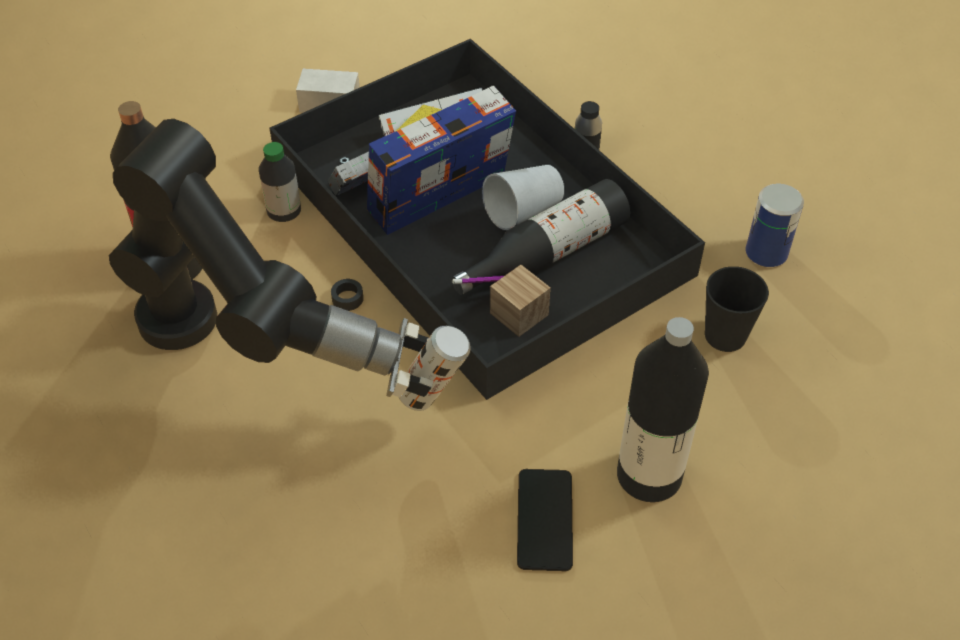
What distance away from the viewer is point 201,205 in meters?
1.448

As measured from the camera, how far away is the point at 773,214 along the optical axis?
1.728m

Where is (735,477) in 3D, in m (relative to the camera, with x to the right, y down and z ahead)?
(0.342, 0.211, 1.577)

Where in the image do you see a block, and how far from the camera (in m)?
(323, 86), 2.012 m

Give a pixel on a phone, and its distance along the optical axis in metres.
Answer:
(545,520), 1.525 metres

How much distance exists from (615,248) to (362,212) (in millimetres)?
407

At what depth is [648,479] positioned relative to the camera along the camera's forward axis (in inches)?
59.49

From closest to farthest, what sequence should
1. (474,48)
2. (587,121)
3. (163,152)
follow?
(163,152) < (587,121) < (474,48)

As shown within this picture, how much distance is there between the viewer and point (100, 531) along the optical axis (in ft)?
4.999

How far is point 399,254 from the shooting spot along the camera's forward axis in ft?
6.001

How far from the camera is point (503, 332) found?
1730 millimetres

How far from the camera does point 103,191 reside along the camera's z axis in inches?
75.63

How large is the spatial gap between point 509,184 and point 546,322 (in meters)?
0.214

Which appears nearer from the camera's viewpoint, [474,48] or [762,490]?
[762,490]

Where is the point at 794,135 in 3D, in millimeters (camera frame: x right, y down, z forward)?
(536, -314, 2009)

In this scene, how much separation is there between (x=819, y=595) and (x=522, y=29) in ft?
3.918

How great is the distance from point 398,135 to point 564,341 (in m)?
0.396

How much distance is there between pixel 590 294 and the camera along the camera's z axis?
1777 mm

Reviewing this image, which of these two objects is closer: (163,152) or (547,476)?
(163,152)
